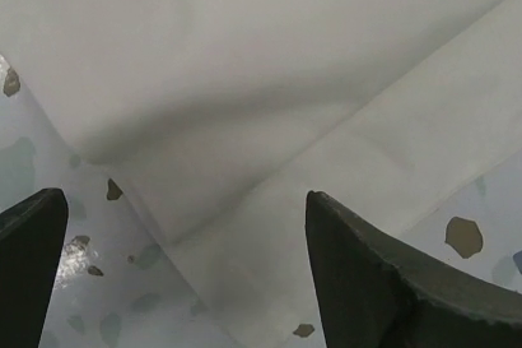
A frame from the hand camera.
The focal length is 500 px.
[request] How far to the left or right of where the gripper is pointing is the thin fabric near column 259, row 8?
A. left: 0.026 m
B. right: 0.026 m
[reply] B
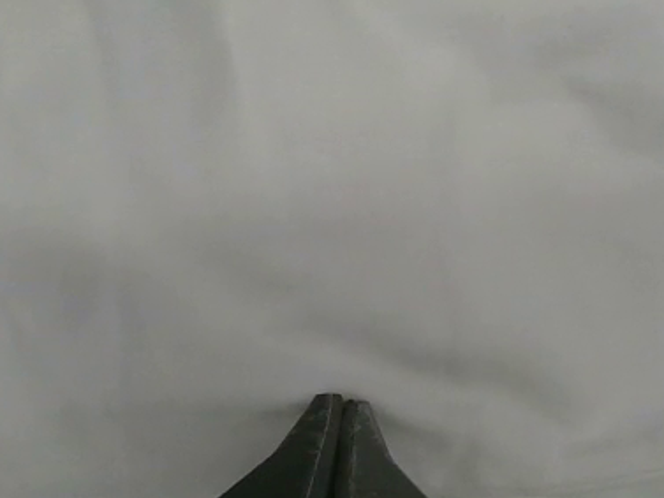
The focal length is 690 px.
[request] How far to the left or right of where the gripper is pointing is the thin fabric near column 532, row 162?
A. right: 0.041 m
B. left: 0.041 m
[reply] A
